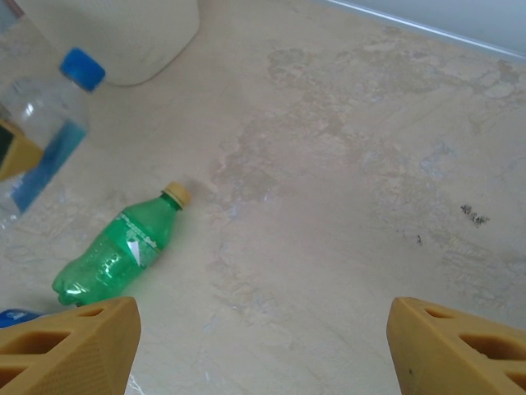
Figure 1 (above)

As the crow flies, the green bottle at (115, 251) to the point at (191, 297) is 0.094 m.
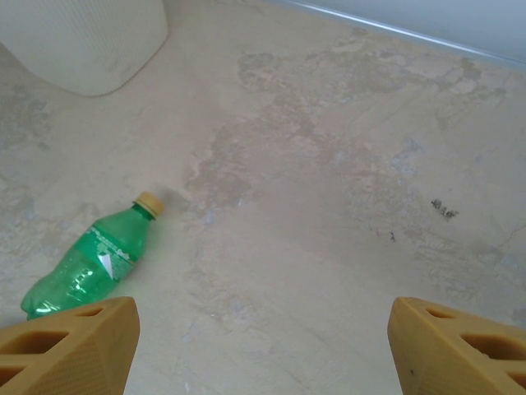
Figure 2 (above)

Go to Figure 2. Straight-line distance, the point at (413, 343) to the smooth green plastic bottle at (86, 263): 0.312 m.
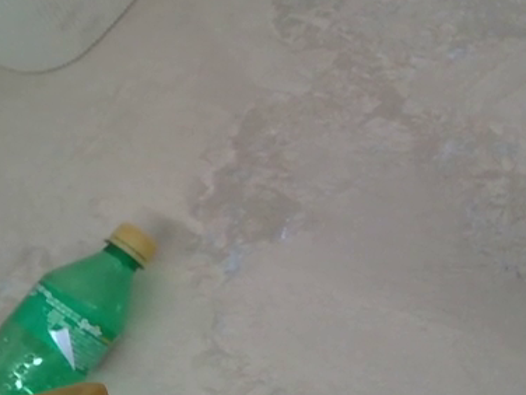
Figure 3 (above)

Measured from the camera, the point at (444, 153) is 0.412 m away.
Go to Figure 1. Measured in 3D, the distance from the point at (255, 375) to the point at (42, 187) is 0.261 m.
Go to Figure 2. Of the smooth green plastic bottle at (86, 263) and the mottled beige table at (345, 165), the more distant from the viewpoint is the mottled beige table.
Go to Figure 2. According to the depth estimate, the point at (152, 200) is 0.356 m from the camera.
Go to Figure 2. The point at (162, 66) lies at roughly 0.505 m from the camera.
